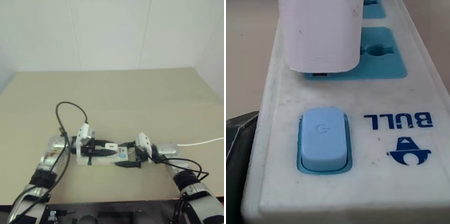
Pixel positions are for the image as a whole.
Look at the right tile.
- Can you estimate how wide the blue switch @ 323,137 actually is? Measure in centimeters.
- It measures about 1.2cm.
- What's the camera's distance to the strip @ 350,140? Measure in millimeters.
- Somewhere near 73mm.
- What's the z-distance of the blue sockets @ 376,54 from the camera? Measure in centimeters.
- Maybe 10.6cm.
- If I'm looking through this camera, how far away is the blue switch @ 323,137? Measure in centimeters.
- It's 7.0cm away.
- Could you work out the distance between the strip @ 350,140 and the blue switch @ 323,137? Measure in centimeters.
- They're about 0.7cm apart.
